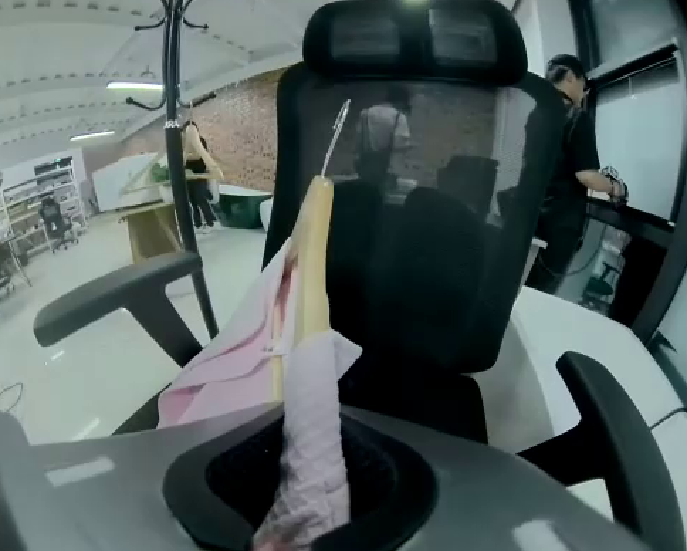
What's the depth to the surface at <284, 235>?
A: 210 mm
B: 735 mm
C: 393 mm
C: 393 mm
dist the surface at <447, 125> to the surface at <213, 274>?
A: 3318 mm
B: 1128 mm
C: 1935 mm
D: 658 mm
C: 1935 mm
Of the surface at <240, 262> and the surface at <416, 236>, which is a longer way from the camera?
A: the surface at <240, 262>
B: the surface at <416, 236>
A: the surface at <240, 262>
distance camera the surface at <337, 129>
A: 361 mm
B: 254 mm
A: 361 mm
